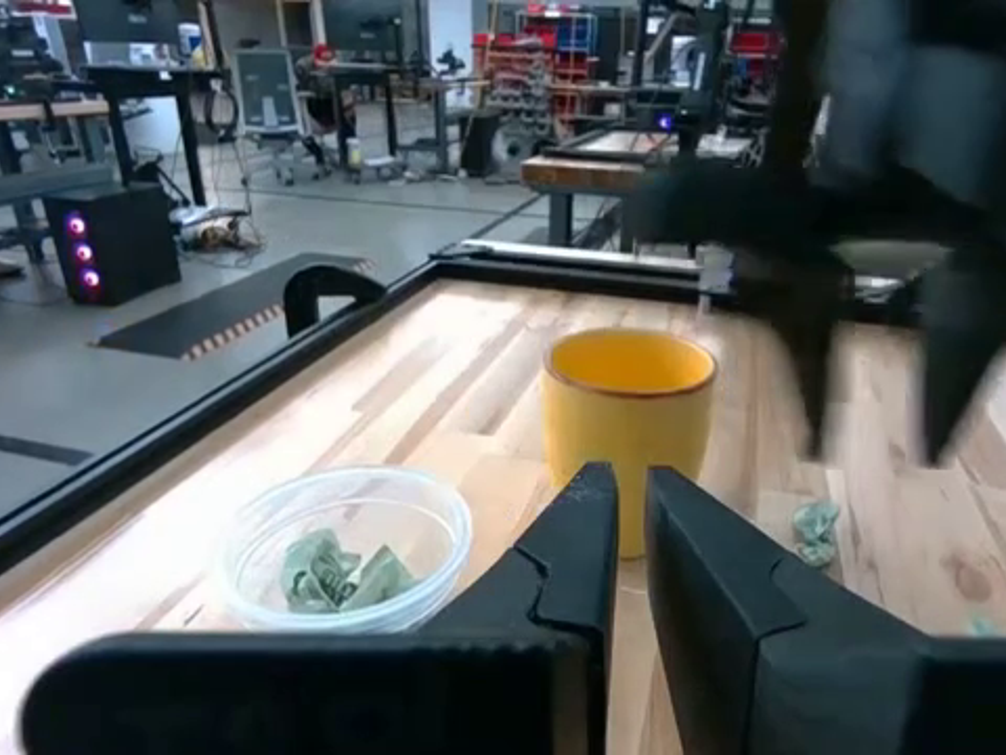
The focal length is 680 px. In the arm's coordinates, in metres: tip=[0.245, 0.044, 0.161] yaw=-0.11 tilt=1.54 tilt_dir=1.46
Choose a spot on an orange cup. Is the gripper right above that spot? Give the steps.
Orange cup: pixel (627, 410)
Where the gripper would land: below the picture
Offset right in the picture ≈ 0.013 m
Offset up in the picture ≈ 0.188 m
Picture right, in the arm's axes = (cos(yaw), sin(yaw)) = (cos(-0.11), sin(-0.11)) = (0.994, -0.110)
Picture up, in the arm's axes = (-sin(yaw), cos(yaw)) = (0.110, 0.994)
Move = offset right · picture right + offset up · picture up = 0.013 · (0.994, -0.110) + 0.188 · (0.110, 0.994) = (0.034, 0.185) m
New position = tip + move = (0.245, 0.044) + (0.034, 0.185) = (0.279, 0.229) m
Distance to move = √(0.034² + 0.185²) = 0.188 m
Lined up (within 0.02 m)? 0.188 ≥ 0.02, so no
